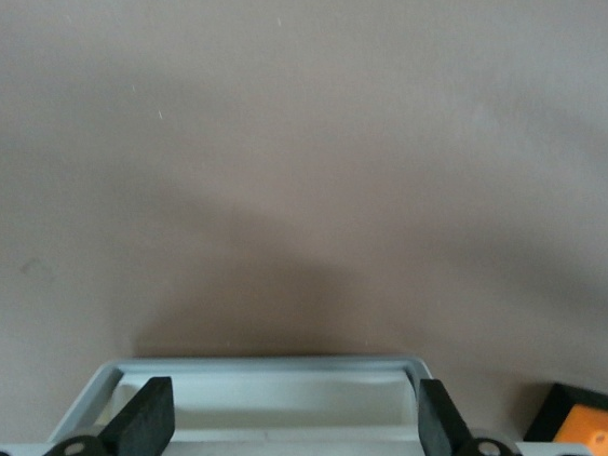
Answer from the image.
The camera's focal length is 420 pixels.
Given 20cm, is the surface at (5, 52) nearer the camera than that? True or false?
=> False.
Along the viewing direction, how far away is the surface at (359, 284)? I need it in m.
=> 0.358m.
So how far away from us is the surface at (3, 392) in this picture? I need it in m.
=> The depth is 0.399m.
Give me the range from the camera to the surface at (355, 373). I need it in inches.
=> The surface at (355, 373) sits about 14.4in away.
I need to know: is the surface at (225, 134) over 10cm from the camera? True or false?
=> True.
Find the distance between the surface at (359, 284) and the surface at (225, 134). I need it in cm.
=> About 16.4cm apart.
